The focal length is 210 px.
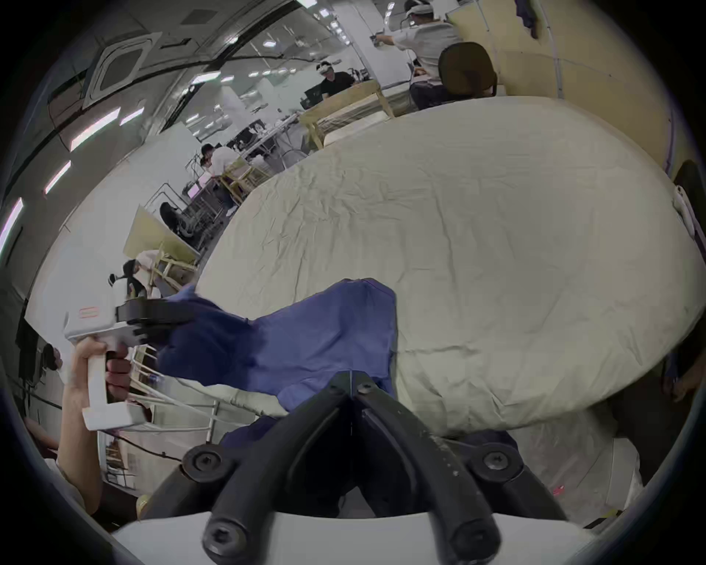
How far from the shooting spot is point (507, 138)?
0.38 meters

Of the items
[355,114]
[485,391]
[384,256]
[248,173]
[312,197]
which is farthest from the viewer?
[248,173]

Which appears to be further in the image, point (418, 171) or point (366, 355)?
point (418, 171)

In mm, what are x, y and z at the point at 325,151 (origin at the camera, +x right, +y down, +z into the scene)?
(-137, -648, 895)

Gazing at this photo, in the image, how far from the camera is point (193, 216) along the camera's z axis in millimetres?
2897

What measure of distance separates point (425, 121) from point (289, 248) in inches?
28.17

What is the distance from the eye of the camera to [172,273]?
2.42m

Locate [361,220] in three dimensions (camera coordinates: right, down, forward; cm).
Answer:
(1.7, -13.7, 44.4)

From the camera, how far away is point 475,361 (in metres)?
0.21

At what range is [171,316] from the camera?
8.88 inches

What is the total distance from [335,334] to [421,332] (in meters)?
0.13

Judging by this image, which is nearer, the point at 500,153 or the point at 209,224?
the point at 500,153

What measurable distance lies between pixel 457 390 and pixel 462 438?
0.06 metres

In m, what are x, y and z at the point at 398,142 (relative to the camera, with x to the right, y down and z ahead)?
(0.154, -0.486, 0.604)

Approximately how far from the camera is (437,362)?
9.09 inches

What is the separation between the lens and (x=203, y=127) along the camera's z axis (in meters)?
4.45

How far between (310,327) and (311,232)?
275 millimetres

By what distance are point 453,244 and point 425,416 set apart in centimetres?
25.2

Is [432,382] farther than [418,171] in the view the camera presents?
No

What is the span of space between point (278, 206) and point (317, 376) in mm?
675

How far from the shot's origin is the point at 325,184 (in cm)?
64.7

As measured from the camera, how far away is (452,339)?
0.774ft

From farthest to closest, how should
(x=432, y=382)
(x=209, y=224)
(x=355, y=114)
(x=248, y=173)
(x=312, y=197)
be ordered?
1. (x=209, y=224)
2. (x=248, y=173)
3. (x=355, y=114)
4. (x=312, y=197)
5. (x=432, y=382)
